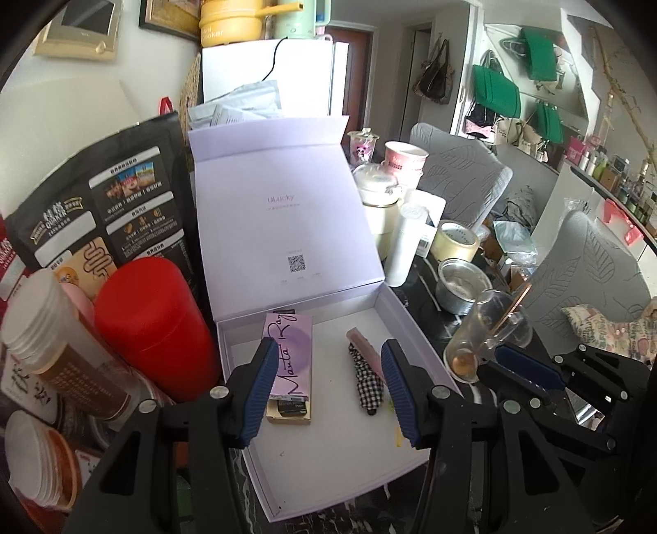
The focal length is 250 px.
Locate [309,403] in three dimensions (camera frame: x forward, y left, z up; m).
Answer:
(0.228, 0.018, -0.124)

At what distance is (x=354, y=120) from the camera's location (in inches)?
129.17

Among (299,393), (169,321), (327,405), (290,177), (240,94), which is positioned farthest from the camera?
(240,94)

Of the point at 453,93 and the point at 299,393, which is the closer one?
the point at 299,393

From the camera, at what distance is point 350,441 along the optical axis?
0.232 metres

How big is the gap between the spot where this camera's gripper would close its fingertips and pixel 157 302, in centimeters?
14.2

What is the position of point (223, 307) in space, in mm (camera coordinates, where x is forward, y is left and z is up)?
(270, 118, -34)

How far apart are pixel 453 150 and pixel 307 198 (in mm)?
593

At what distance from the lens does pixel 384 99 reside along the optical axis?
261.5 centimetres

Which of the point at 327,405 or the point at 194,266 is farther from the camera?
the point at 194,266

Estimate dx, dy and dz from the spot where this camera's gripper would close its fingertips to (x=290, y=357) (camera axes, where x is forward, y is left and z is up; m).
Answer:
(0.094, 0.034, -0.039)

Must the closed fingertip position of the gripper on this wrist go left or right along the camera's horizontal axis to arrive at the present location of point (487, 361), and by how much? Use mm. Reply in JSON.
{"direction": "right", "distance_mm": 101}

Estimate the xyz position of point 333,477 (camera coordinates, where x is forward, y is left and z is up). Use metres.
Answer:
(0.202, -0.006, -0.208)

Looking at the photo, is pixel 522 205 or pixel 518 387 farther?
pixel 522 205

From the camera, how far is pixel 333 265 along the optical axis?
1.033 feet

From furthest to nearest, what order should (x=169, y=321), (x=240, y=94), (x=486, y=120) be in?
(x=486, y=120) > (x=240, y=94) > (x=169, y=321)

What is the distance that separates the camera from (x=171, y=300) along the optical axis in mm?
178

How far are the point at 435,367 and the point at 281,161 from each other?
1.095 ft

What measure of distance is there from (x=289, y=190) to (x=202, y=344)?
0.718ft

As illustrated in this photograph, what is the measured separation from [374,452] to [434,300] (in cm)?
26.2

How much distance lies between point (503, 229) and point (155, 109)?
2.032 m

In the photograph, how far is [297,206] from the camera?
317 mm

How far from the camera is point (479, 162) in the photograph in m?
0.544

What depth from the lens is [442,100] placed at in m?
1.509

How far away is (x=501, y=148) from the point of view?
5.202 feet

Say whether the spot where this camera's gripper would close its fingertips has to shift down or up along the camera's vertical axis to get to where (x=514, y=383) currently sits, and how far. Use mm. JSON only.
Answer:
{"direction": "down", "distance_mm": 26}

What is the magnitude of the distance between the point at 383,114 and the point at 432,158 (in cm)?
275.4
